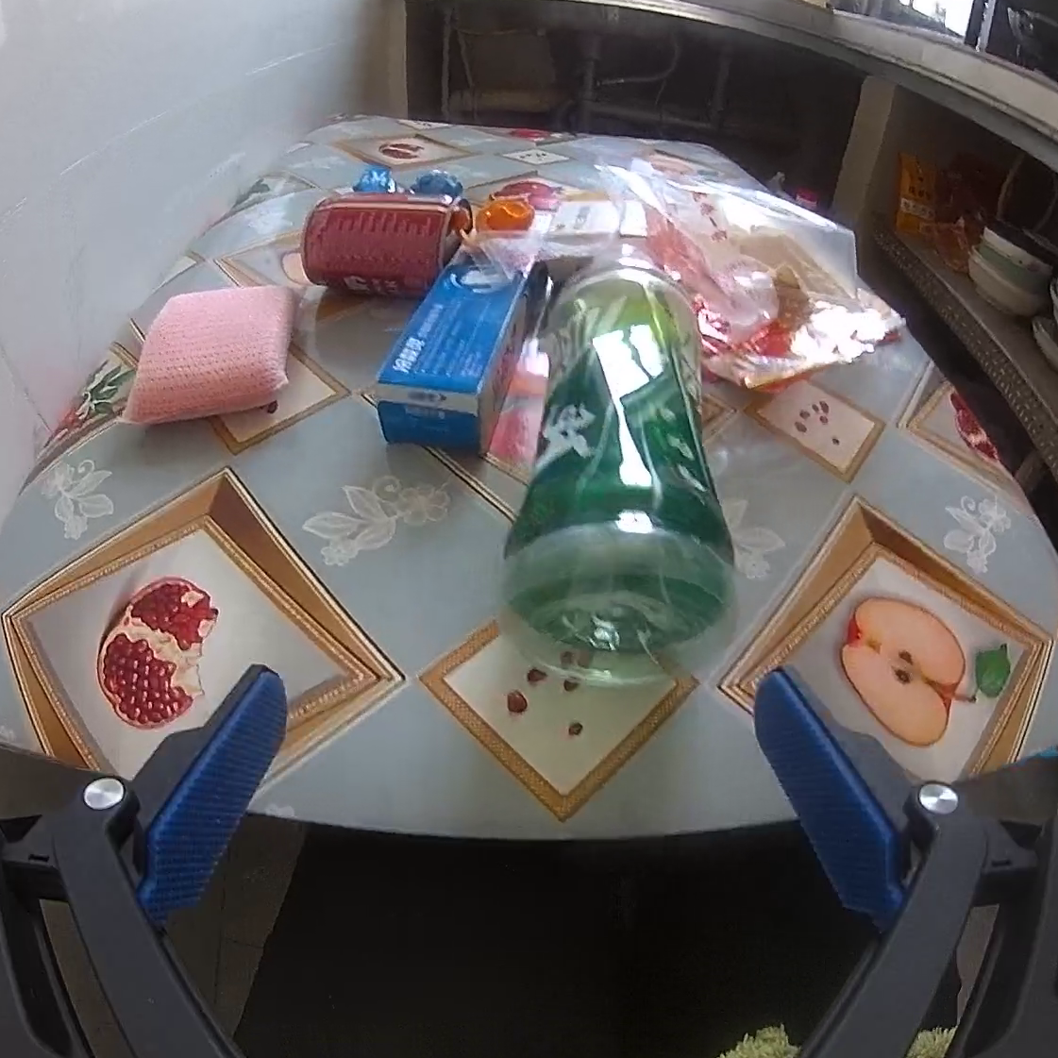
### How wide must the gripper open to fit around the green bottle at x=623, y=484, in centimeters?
5.6

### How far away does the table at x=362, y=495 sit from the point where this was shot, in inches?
9.2

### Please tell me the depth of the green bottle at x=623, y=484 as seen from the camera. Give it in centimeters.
15.2

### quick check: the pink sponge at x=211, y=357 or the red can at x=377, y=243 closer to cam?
pink sponge

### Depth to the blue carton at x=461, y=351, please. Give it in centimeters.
24.5

